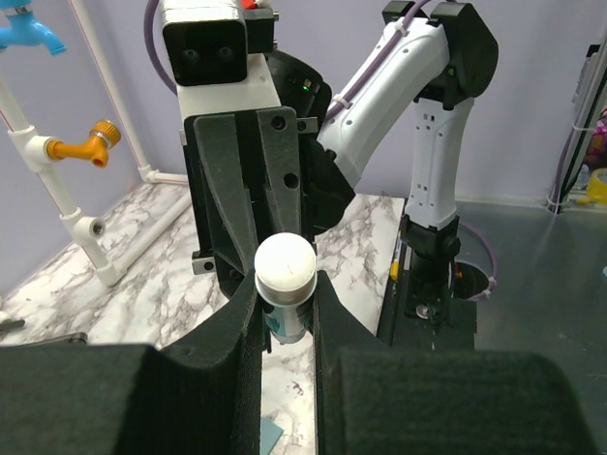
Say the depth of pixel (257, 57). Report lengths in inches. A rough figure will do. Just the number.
9
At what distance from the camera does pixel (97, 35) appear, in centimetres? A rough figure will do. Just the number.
84
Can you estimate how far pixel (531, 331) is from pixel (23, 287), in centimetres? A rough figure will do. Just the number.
94
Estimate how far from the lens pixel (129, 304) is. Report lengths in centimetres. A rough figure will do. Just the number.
70
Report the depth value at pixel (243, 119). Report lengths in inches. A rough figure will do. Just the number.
8
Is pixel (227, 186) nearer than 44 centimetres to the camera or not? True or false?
True.
